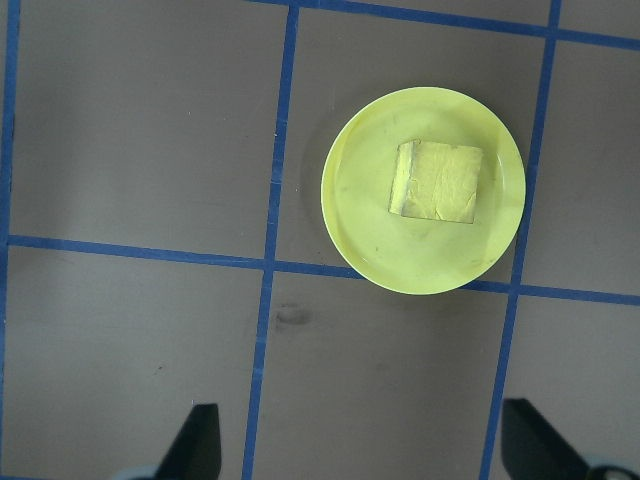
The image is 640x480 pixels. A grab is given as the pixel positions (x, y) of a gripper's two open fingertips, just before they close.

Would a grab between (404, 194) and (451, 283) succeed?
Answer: No

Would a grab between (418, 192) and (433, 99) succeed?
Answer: No

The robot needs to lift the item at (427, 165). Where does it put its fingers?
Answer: [[383, 177], [480, 187]]

